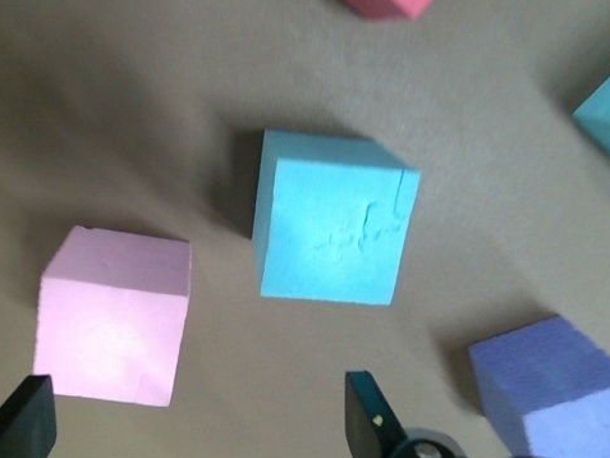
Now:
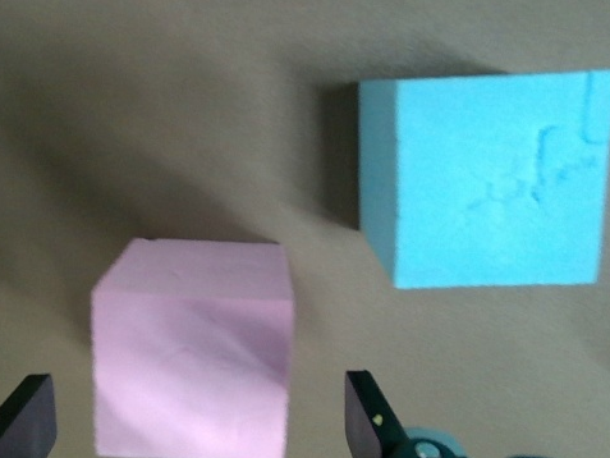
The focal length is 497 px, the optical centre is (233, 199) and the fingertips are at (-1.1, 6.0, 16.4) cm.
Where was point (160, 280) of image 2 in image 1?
[93, 270]
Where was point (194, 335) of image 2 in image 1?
[113, 313]
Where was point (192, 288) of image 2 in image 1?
[117, 279]
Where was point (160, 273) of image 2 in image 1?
[94, 262]
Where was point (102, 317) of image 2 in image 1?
[47, 295]
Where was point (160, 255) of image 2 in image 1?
[95, 244]
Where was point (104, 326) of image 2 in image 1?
[48, 302]
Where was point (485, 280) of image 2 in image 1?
[320, 296]
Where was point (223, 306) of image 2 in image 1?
[138, 295]
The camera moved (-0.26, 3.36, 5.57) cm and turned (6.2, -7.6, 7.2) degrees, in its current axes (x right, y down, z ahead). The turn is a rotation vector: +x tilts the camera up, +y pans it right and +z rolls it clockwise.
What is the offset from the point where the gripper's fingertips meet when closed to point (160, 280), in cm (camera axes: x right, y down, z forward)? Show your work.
Same point in image 1: (93, 270)
Lens distortion: small
Corrected for the turn = (93, 270) rotated by (-6.2, 7.6, -7.2) degrees = (173, 336)
Shift in y = 336 - 280 = 56 px
Pixels from centre = 336 - 199 = 137 px
Depth = (focal length * move down - pixels from centre * move ahead) / shift = (497 * 3.36 - 137 * 5.57) / 56 = (1669.92 - 763.09) / 56 = 906.83 / 56 = 16.2 cm
Right of the camera = (x - centre x) * depth / focal length = (160 - 233) * 16.2 / 497 = -2.4 cm
Down from the camera = (y - centre y) * depth / focal length = (280 - 199) * 16.2 / 497 = 2.6 cm
From the fingertips = (right, down, depth) - fingertips = (-2.4, 2.6, 16.2) - (-1.1, 6.0, 16.4) = (-1.3, -3.4, -0.2) cm
Would the fingertips close on that exact spot? no
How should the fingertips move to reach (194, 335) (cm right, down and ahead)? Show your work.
Same point in image 1: (113, 313)
Lens distortion: small
Corrected for the turn = (113, 313) rotated by (-6.2, 7.6, -7.2) degrees = (197, 378)
Shift in y = 378 - 335 = 43 px
Pixels from centre = 378 - 199 = 179 px
Depth = (focal length * move down - pixels from centre * move ahead) / shift = (497 * 3.36 - 179 * 5.57) / 43 = (1669.92 - 997.03) / 43 = 672.89 / 43 = 15.6 cm
Right of the camera = (x - centre x) * depth / focal length = (194 - 233) * 15.6 / 497 = -1.2 cm
Down from the camera = (y - centre y) * depth / focal length = (335 - 199) * 15.6 / 497 = 4.3 cm
From the fingertips = (right, down, depth) - fingertips = (-1.2, 4.3, 15.6) - (-1.1, 6.0, 16.4) = (-0.1, -1.7, -0.8) cm
Would the fingertips close on that exact spot? maybe
